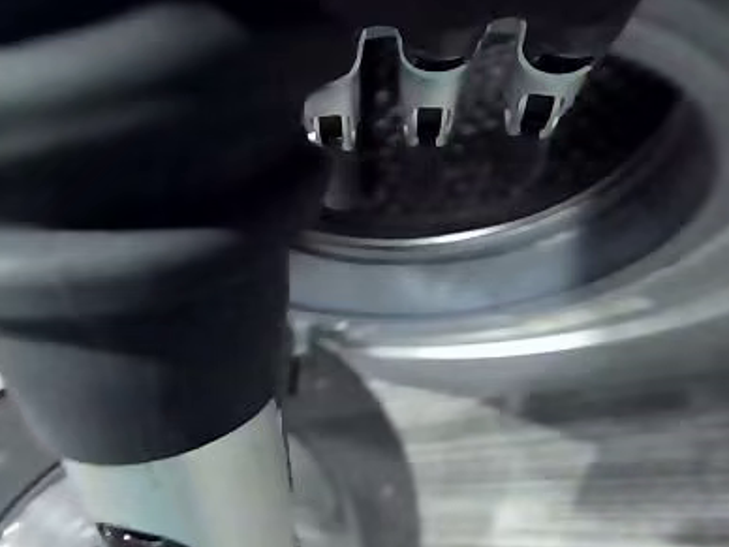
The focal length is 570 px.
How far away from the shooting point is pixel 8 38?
43mm

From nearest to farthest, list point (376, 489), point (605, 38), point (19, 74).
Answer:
point (19, 74) → point (605, 38) → point (376, 489)

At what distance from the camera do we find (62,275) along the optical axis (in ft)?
0.166

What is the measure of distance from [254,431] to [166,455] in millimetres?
10

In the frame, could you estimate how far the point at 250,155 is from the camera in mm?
54

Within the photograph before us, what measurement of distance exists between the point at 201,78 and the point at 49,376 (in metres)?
0.031

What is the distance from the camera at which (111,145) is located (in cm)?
4.7

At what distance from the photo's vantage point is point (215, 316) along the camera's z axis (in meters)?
0.057

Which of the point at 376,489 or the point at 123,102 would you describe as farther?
the point at 376,489

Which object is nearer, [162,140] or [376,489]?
[162,140]

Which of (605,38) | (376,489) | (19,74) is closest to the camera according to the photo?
(19,74)

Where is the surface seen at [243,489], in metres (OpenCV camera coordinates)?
(-0.015, 0.027, 0.068)

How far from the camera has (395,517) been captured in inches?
20.53

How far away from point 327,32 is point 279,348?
0.034m

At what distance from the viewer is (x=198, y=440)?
63mm

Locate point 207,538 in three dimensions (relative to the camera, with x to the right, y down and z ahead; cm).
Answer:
(-2.0, 3.3, 6.8)

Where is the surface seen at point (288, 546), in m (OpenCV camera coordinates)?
(-0.011, 0.039, 0.077)

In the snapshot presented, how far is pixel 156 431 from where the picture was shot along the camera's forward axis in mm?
60

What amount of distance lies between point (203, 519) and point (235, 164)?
43mm

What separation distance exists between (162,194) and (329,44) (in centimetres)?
2.1

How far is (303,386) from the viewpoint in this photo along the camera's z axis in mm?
488
